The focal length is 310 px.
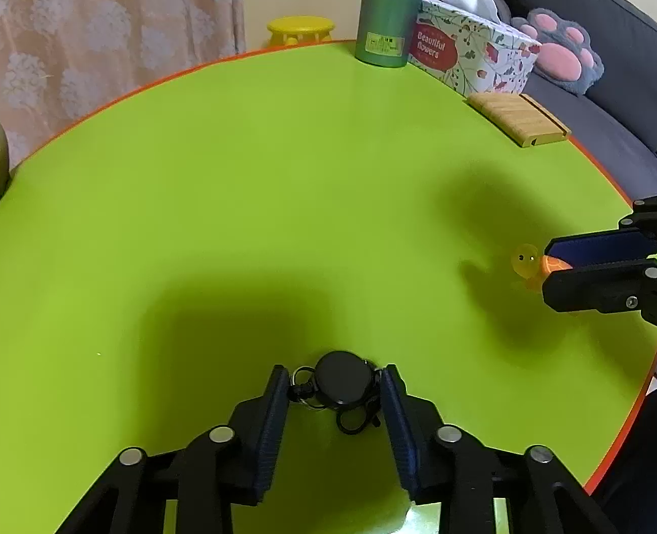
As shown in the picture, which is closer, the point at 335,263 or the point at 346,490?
the point at 346,490

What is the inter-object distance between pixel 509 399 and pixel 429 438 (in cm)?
8.1

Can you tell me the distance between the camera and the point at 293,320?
140 mm

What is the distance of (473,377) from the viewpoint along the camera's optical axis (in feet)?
0.42

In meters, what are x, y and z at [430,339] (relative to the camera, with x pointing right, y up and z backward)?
(0.048, -0.033, -0.138)

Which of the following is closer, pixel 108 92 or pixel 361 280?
pixel 361 280

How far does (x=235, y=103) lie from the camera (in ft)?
0.80

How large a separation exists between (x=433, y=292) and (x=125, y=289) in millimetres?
164

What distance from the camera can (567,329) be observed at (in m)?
0.14

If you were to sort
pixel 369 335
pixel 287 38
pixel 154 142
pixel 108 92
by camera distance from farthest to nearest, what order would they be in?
pixel 287 38, pixel 108 92, pixel 154 142, pixel 369 335

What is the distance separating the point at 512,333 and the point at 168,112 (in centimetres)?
32.2

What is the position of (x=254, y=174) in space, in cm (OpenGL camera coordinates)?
(-4.8, 6.0, -19.1)

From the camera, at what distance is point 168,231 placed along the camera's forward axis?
0.16m

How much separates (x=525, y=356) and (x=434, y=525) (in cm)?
9.7

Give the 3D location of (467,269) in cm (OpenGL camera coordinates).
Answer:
(7.7, 0.0, -16.1)

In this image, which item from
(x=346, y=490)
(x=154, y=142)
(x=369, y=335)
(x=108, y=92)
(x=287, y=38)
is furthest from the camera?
(x=287, y=38)

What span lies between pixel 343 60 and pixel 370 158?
20.1cm

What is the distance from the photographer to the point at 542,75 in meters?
0.55

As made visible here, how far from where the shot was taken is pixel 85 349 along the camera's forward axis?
12.3 cm

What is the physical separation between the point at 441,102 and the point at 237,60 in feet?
0.79

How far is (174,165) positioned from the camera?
0.20 m

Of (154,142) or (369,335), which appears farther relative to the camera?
(154,142)

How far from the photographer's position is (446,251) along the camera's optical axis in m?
0.17
